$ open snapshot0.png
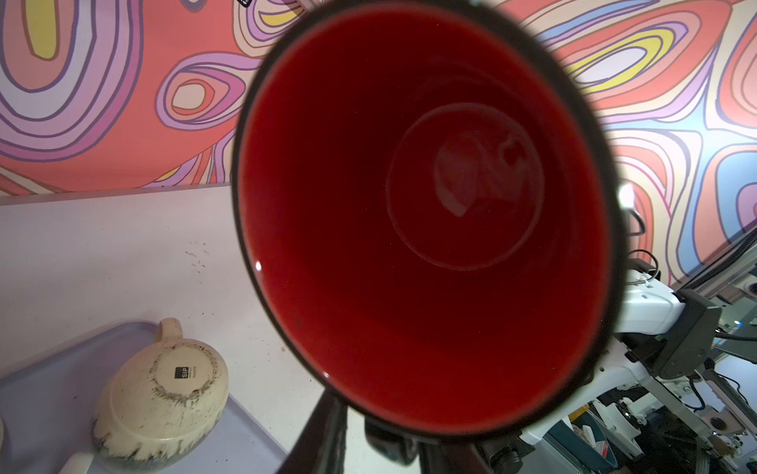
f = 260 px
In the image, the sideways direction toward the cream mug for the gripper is left.
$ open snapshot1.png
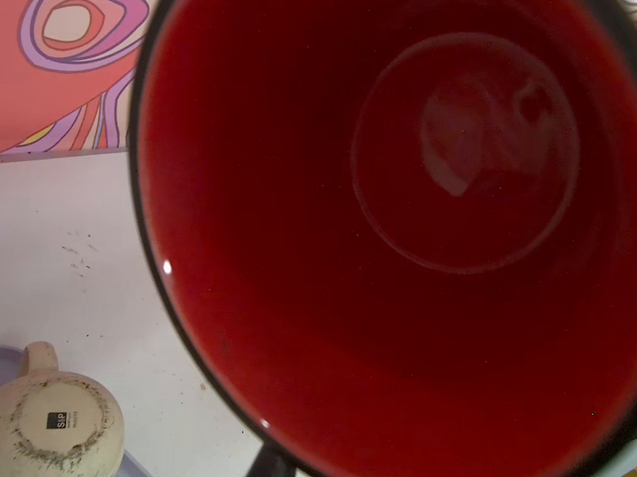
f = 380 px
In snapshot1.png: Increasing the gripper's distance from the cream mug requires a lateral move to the right.
